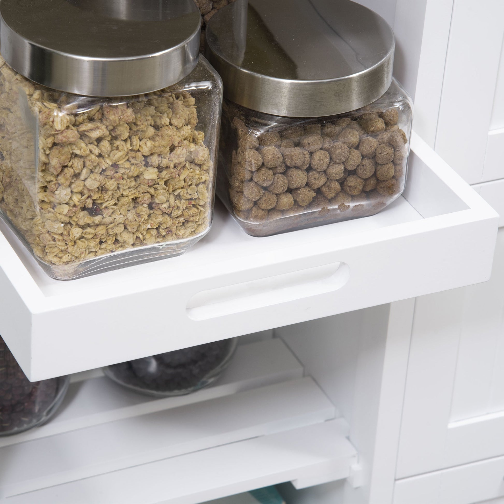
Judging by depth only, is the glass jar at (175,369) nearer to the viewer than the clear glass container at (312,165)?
no
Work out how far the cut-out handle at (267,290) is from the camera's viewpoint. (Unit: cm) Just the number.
62.5
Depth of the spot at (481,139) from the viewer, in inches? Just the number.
27.8
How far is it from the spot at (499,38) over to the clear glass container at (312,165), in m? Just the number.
0.161
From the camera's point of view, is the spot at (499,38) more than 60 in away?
no
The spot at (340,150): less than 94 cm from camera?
yes
